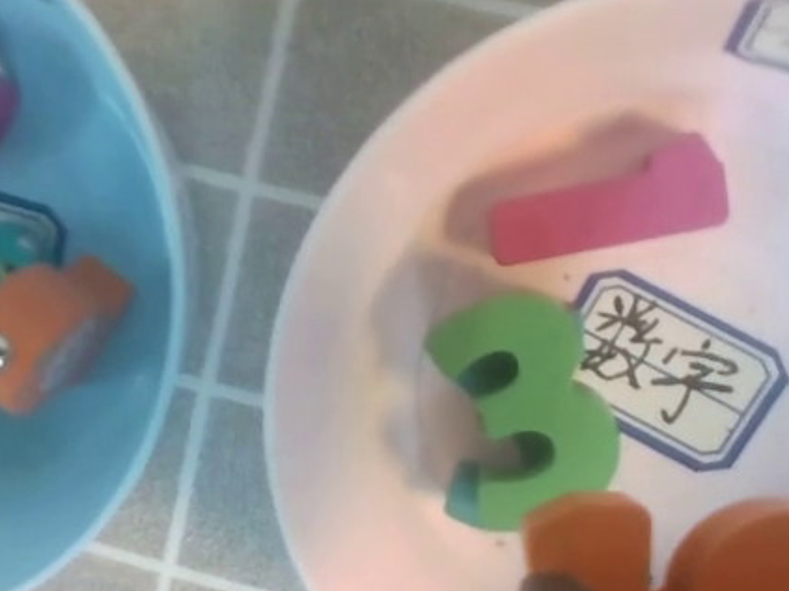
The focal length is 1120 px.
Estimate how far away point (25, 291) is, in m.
0.19
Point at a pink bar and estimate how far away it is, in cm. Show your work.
Pixel: (610, 202)
Edges: (488, 222), (724, 174)
Size in the image = √((724 − 488)² + (222 − 174)²) = 241 px
Real size ≈ 3.8 cm
Distance from the camera = focal length × real size / size in the image = 1120 × 3.8 / 241 = 17.7 cm
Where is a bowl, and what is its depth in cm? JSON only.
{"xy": [357, 357], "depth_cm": 20.1}
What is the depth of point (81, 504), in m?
0.20
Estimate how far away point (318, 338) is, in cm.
17.9
